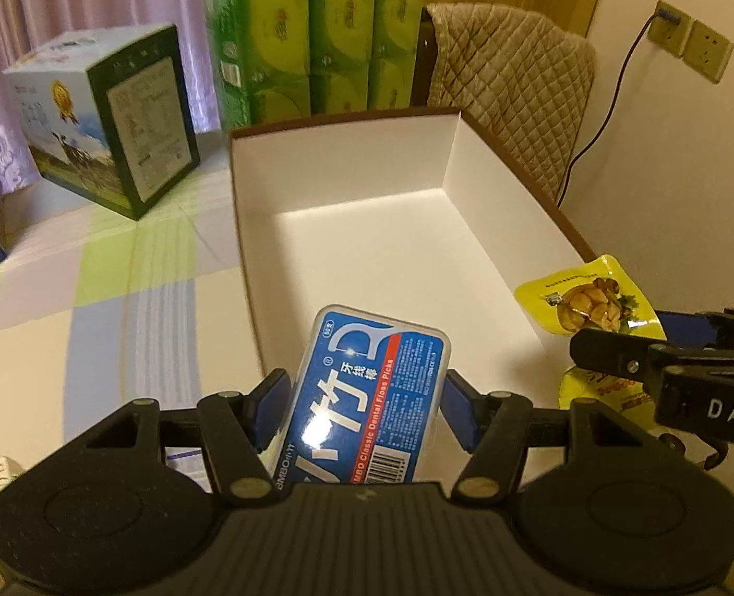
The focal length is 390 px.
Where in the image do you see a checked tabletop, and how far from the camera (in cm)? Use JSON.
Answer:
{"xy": [115, 276], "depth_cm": 35.8}

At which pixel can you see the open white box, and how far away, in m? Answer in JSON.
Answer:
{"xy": [345, 161], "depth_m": 0.390}

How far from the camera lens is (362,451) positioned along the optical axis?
127 millimetres

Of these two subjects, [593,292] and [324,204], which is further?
[324,204]

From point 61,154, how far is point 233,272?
307 millimetres

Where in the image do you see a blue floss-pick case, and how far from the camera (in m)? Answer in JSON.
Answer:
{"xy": [371, 396], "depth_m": 0.135}

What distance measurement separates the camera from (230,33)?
289mm

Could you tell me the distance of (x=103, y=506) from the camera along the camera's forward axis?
1.87 inches

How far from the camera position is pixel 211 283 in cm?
36.6

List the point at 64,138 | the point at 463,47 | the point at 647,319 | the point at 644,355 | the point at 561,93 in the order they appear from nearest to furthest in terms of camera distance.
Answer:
the point at 644,355, the point at 647,319, the point at 64,138, the point at 463,47, the point at 561,93

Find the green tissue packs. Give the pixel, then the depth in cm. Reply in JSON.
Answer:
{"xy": [313, 36], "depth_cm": 33.5}

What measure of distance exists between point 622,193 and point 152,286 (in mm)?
841

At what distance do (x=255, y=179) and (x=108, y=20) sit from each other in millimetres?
1152

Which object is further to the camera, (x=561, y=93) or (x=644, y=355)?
(x=561, y=93)

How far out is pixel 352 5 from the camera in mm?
327

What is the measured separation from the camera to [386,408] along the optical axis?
0.133 meters

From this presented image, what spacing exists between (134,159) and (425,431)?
410mm

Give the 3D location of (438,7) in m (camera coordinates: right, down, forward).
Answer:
(0.104, -0.419, 0.442)

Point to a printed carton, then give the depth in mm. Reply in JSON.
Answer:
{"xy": [110, 119], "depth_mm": 299}

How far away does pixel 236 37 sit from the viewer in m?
0.290

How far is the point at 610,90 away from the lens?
59.7 centimetres

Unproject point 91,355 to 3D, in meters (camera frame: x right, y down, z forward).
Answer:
(-0.264, 0.058, 0.303)
